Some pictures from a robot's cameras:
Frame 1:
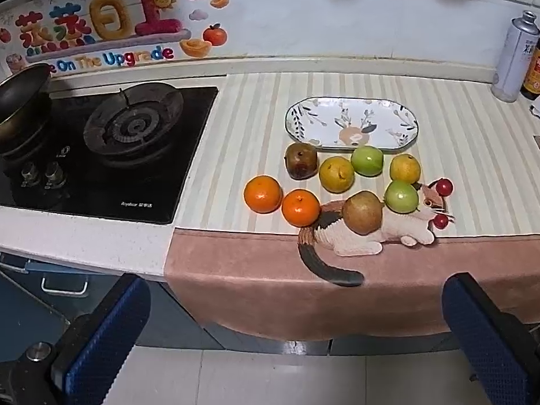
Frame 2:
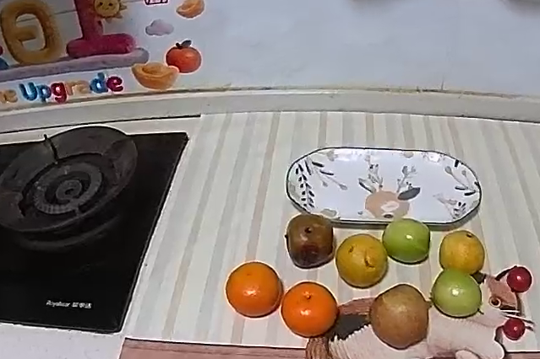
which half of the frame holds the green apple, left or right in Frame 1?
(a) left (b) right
b
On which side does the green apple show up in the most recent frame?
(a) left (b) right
b
